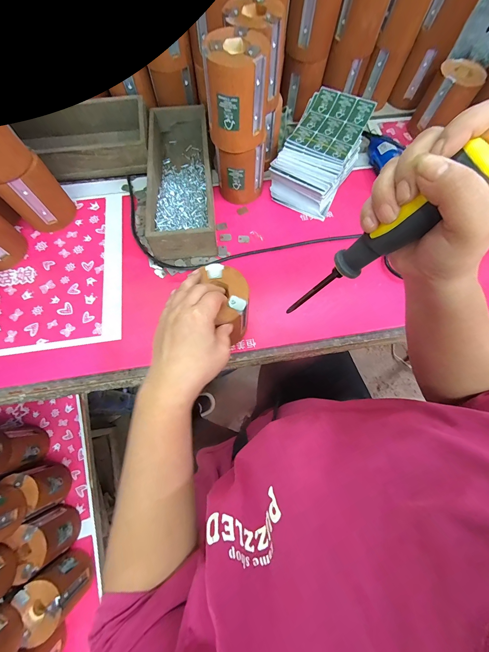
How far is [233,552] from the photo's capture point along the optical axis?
16.1 cm

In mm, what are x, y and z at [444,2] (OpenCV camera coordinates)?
(324, -523, 428)

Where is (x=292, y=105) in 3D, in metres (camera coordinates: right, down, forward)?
(0.095, -0.435, 0.521)

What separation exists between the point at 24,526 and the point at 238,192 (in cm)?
65.5

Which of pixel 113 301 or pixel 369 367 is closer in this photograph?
pixel 113 301

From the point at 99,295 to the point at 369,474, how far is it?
0.422 meters

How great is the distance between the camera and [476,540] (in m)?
0.136

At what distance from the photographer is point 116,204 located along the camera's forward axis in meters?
0.480

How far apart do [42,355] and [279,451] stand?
35.7cm

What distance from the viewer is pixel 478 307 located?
20.4cm

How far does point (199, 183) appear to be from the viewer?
1.528 ft

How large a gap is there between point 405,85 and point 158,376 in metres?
0.722

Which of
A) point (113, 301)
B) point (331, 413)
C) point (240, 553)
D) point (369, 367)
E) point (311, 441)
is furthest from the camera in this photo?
point (369, 367)

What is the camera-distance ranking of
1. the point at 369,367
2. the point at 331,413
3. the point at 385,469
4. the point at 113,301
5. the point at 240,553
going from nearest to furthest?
the point at 240,553, the point at 385,469, the point at 331,413, the point at 113,301, the point at 369,367

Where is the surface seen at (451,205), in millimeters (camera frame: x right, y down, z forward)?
(114, -66, 145)

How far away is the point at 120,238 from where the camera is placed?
45.3 centimetres

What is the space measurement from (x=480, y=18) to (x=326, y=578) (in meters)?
0.956

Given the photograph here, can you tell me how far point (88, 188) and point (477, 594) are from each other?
664mm

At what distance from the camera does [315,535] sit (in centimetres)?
16.0

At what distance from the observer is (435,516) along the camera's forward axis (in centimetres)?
15.2

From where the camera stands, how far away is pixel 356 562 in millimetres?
145

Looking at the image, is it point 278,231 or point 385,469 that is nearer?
point 385,469

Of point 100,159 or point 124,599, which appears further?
point 100,159
